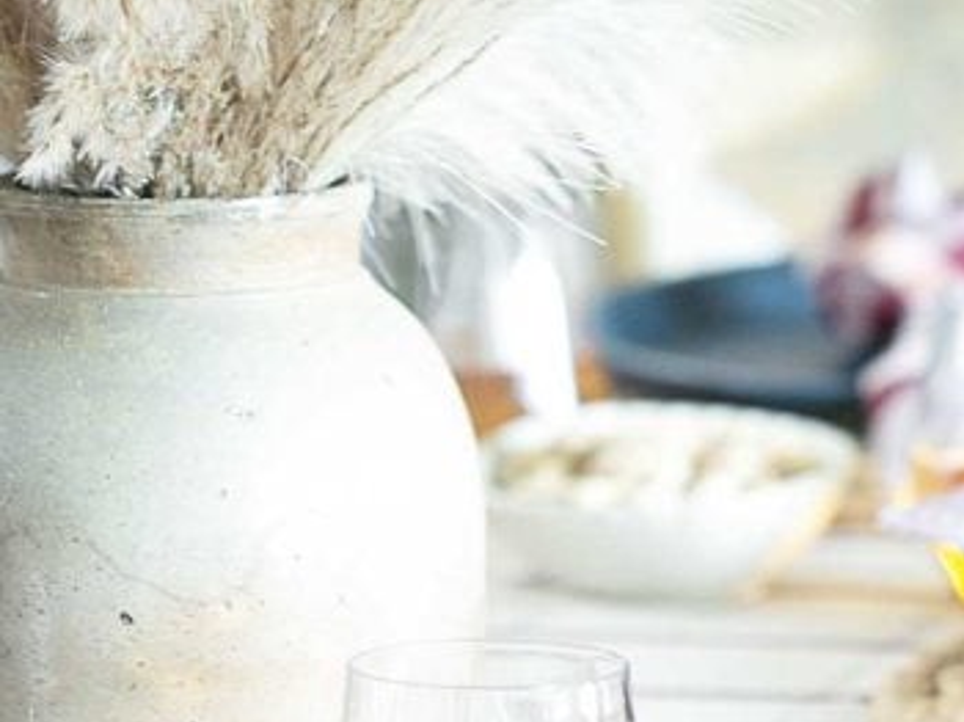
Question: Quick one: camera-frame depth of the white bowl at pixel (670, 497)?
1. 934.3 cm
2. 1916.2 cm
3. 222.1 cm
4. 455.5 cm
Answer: 3.

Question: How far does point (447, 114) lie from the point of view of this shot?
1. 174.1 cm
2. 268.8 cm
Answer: 1.

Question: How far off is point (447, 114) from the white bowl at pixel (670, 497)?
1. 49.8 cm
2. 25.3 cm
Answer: 1.

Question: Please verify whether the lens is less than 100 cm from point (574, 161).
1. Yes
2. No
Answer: 2.

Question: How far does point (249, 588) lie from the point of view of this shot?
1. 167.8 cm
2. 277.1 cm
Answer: 1.

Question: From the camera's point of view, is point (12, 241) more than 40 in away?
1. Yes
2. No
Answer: 1.

